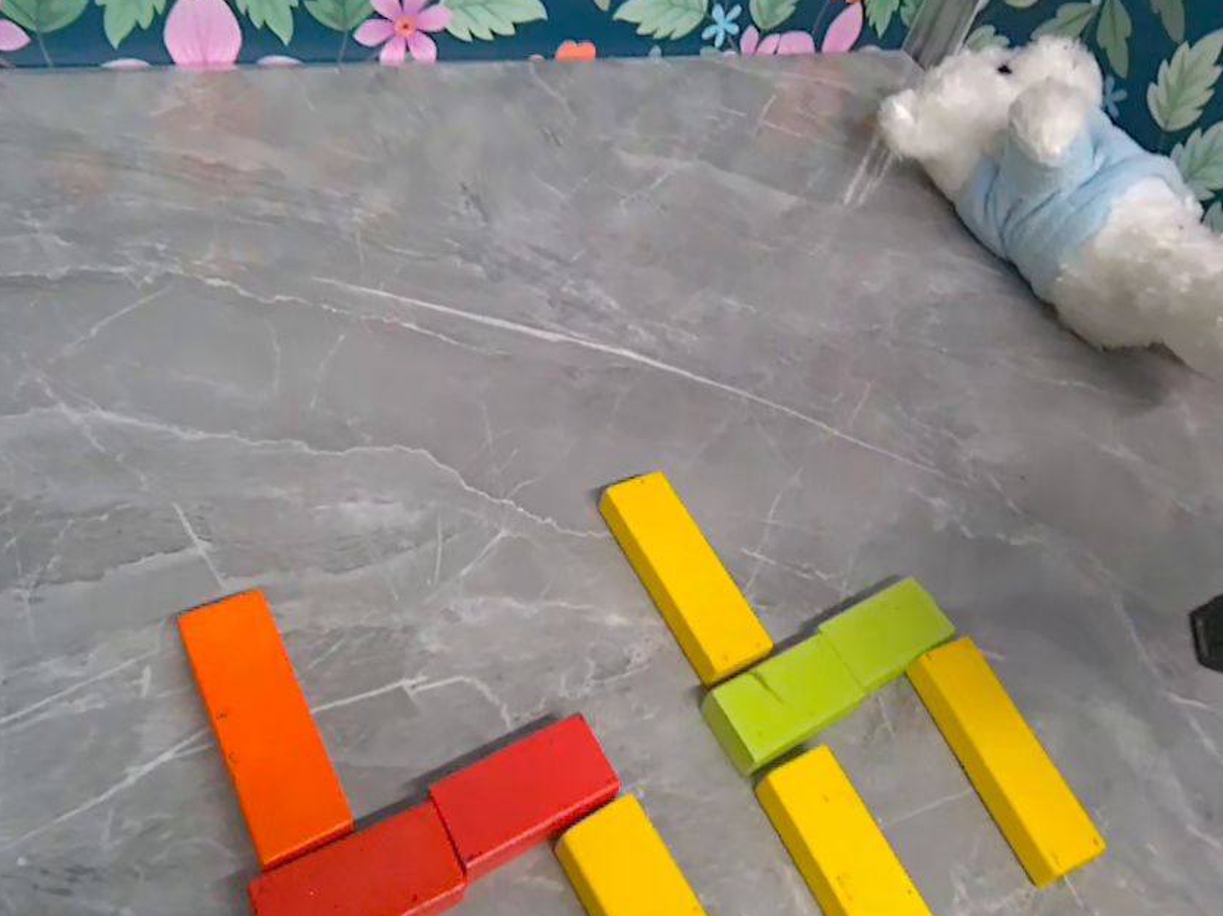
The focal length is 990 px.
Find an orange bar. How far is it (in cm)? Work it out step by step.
Pixel: (292, 798)
Endpoints: (223, 601), (309, 849)
Size in the image = √((309 - 223)² + (849 - 601)²) = 262 px
Physical size ≈ 8.7 cm
Depth = focal length × physical size / size in the image = 990 × 8.7 / 262 = 32.9 cm
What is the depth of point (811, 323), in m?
0.567
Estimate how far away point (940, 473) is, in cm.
51.7
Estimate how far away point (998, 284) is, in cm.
65.5
